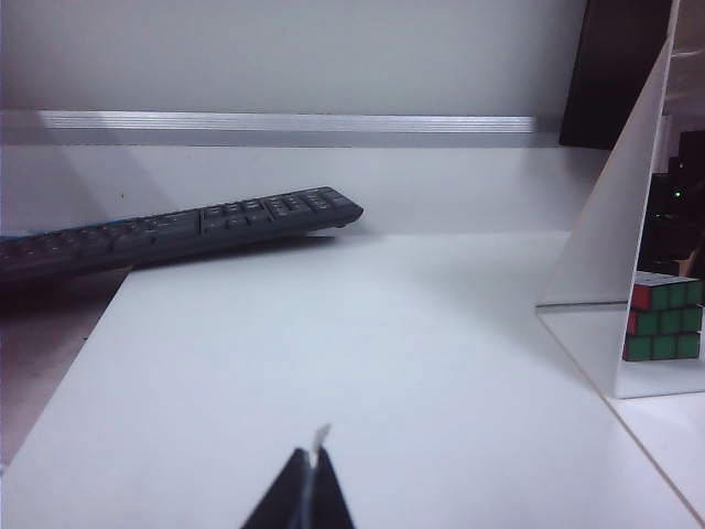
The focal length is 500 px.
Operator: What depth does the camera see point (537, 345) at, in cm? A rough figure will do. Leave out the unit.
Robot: 36
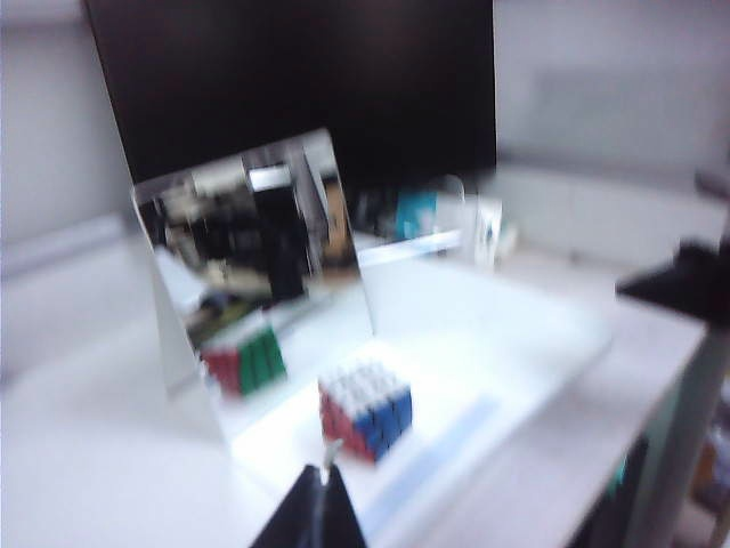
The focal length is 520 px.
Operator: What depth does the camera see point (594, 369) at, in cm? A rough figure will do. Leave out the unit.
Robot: 53
